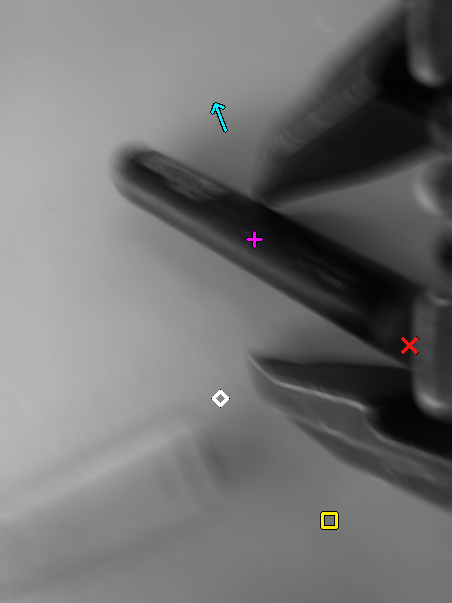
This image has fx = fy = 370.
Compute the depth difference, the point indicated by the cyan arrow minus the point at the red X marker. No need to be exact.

Depth difference is 4 cm.

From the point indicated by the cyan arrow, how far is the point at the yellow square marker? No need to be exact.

About 13 cm, straight-line.

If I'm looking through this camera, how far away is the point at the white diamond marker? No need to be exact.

10 cm, roughly.

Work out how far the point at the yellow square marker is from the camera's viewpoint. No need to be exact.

Its depth is about 9 cm.

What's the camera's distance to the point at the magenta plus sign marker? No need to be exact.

Around 9 cm.

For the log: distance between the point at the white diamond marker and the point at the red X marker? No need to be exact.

~5 cm

